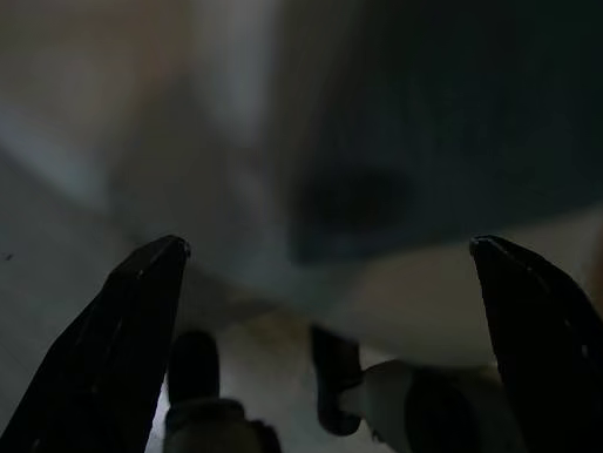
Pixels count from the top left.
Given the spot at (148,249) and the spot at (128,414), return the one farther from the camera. the spot at (148,249)
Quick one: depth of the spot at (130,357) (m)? approx. 0.081 meters
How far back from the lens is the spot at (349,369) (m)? approx. 0.663 meters
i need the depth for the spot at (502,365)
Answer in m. approx. 0.101 meters
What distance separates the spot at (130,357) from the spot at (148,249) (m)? approx. 0.027 meters
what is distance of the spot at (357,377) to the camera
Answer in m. approx. 0.655 meters
